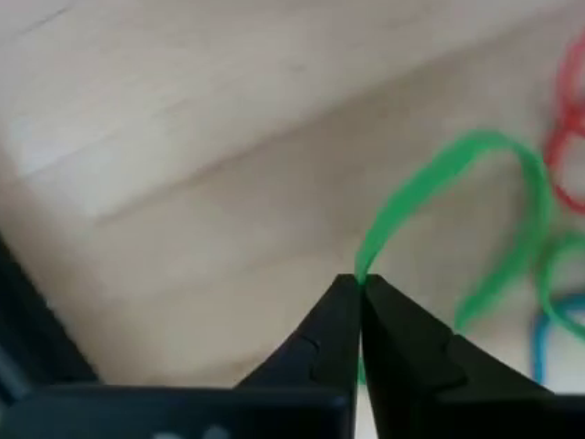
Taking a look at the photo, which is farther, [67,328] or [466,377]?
[67,328]

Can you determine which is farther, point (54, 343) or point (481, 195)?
point (54, 343)

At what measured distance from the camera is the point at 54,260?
0.134 metres

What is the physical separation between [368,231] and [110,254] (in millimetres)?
74

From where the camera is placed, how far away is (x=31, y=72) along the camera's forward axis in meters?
0.113

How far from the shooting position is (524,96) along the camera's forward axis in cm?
9.7

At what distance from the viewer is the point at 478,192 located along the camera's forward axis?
0.107 m

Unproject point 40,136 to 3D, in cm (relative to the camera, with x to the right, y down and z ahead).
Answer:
(-6.6, -2.2, 12.0)

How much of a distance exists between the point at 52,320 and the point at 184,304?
0.045 metres

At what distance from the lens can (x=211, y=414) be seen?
0.116 ft

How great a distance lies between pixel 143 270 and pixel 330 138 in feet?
0.216

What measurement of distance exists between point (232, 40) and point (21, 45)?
0.176 ft

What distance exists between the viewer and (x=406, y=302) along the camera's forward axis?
0.088m

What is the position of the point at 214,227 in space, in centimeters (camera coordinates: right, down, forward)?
(-2.1, 0.2, 12.1)

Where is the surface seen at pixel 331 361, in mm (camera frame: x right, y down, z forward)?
(6, 21, 65)

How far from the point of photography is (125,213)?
0.407ft

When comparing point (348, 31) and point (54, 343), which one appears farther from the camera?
point (54, 343)

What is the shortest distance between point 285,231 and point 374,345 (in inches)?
1.66

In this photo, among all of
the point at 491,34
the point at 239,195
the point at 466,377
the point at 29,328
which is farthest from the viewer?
the point at 29,328

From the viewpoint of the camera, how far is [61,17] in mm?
107

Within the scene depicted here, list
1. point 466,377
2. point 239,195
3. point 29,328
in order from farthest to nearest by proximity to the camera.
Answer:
point 29,328 → point 239,195 → point 466,377

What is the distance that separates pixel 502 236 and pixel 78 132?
0.364 ft

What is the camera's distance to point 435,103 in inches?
3.97
